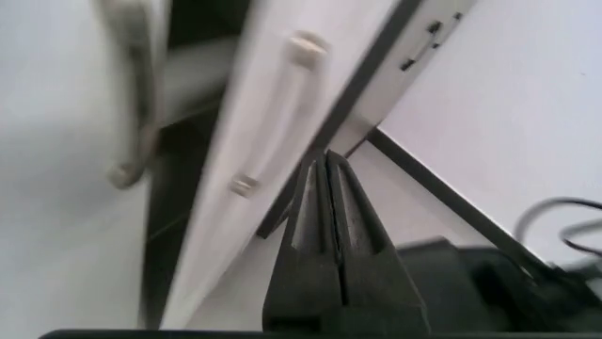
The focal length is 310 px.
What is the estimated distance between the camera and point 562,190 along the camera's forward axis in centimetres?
120.4

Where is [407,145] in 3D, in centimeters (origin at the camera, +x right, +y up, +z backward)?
(51.6, 12.7, -141.9)

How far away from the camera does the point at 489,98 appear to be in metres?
1.175

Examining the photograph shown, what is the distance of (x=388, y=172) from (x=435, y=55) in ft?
1.679

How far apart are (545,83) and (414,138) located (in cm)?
50.6

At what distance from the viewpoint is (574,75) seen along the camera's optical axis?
1026mm

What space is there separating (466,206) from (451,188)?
0.352ft

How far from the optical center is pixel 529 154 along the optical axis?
3.938ft

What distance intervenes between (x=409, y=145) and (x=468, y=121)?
0.870ft

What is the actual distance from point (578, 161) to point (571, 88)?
0.291 meters

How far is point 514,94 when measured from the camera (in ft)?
3.708

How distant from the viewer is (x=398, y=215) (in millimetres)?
1237

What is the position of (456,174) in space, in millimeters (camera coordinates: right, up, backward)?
(730, -10, -1381)

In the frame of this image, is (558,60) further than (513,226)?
No

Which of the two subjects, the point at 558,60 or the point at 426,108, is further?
the point at 426,108

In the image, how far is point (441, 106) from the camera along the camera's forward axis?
1.272 meters

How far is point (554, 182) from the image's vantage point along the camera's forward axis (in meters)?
1.202

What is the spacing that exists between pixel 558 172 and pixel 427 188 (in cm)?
49.8

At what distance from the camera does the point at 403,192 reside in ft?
4.414

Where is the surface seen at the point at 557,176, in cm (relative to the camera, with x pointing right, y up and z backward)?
(103.7, -1.7, -118.7)

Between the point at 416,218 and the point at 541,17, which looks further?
the point at 416,218
